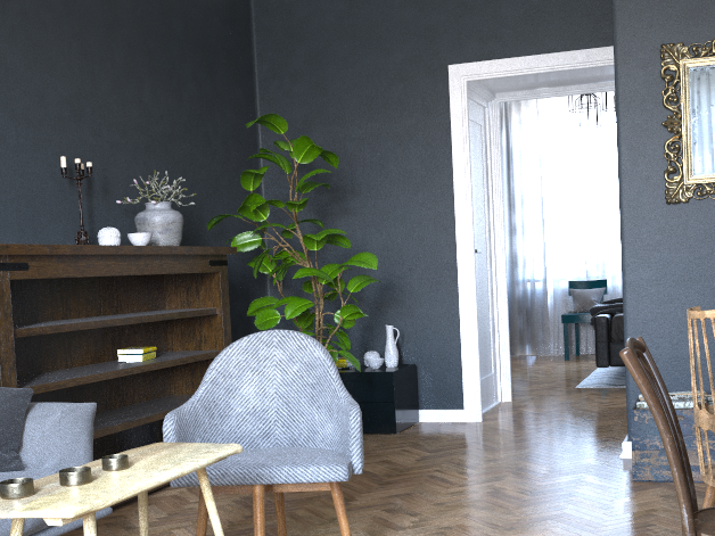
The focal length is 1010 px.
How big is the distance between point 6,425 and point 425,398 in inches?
143

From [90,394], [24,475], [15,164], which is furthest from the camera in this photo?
[90,394]

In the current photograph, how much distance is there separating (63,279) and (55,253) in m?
0.75

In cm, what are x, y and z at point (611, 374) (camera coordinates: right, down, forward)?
(220, 92, 862)

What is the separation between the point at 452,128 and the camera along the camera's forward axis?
645 cm

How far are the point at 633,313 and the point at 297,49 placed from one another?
3.07 meters

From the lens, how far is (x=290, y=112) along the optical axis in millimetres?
6872

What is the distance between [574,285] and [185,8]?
5842 millimetres

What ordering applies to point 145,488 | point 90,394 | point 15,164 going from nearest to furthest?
point 145,488
point 15,164
point 90,394

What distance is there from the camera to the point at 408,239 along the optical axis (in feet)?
21.6

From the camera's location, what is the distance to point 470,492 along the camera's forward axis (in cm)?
442

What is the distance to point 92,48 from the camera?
206 inches

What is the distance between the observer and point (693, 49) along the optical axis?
15.9 ft

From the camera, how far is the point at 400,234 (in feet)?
21.7

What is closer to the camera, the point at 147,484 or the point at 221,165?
the point at 147,484

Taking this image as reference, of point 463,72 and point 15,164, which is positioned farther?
point 463,72

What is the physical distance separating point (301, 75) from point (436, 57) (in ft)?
3.09

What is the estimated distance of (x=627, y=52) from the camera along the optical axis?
5.00 meters

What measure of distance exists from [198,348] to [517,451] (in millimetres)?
1823

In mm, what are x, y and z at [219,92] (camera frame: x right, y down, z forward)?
(-867, -1098, 6463)

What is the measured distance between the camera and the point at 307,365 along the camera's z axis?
3479mm

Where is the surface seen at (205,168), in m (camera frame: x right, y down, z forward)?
(-0.92, -0.60, 6.24)
